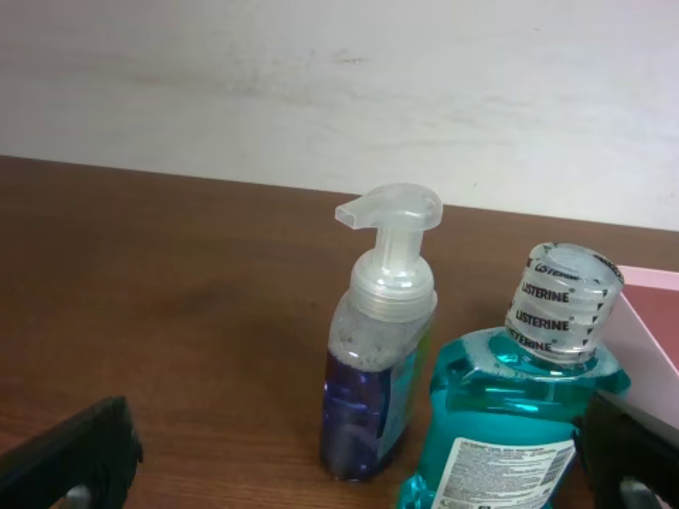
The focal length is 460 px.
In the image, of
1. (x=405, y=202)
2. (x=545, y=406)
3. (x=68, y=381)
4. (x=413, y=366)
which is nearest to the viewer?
(x=545, y=406)

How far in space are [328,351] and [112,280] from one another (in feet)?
0.881

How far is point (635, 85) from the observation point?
528mm

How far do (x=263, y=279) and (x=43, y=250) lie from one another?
209 millimetres

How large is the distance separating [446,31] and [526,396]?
0.475m

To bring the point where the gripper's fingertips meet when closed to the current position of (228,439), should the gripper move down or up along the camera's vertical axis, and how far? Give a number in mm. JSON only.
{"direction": "down", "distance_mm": 78}

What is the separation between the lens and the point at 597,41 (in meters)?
0.509

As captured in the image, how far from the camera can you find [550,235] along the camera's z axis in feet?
1.856

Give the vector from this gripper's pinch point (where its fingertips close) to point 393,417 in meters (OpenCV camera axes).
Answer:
(0.026, 0.054, 0.151)

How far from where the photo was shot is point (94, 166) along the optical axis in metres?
0.629

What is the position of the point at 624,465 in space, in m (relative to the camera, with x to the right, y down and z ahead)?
(0.050, 0.037, 0.077)

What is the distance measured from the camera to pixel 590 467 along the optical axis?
0.089 metres

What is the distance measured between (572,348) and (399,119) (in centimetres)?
46.3

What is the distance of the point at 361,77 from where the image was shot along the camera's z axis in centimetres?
55.0

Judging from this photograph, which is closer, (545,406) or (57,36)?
(545,406)

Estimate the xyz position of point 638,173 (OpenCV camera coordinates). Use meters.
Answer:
(0.392, -0.107, 0.580)

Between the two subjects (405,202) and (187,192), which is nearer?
(405,202)

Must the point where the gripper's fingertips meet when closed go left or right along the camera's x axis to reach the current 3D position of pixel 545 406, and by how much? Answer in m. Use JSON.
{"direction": "right", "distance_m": 0.069}

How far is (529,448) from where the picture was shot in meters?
0.165

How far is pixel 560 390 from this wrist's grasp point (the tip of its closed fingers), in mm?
99

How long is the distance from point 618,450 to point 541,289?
78mm

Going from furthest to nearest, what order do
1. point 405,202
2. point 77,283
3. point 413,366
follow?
1. point 77,283
2. point 413,366
3. point 405,202

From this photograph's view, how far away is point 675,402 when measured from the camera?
8.71 inches

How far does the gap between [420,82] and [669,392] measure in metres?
0.431

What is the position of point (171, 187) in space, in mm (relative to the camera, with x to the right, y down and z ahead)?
(-211, -85, 589)

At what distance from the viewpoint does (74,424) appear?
0.080m

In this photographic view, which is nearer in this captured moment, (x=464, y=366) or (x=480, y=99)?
(x=464, y=366)
